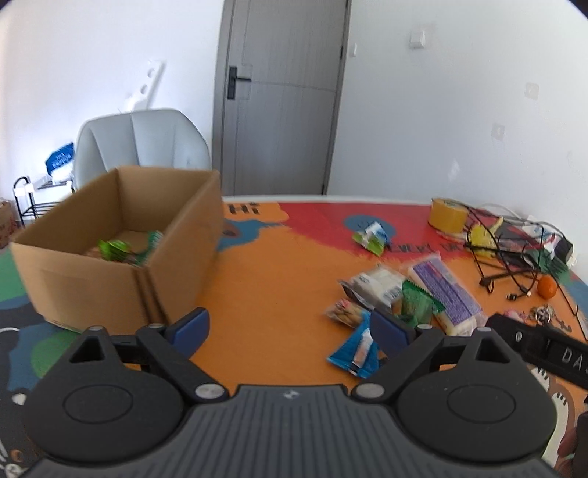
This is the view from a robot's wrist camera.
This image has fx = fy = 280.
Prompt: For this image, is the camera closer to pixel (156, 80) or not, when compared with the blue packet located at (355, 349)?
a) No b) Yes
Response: a)

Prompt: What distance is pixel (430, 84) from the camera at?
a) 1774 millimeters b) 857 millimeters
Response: b)

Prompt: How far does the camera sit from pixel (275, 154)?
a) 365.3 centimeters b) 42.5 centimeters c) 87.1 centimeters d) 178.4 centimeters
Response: d)

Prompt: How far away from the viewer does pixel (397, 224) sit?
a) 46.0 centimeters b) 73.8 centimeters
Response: a)

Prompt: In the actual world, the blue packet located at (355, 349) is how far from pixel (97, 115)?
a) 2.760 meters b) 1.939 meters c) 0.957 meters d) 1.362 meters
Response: b)

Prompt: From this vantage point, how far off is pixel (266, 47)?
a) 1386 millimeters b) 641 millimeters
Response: a)

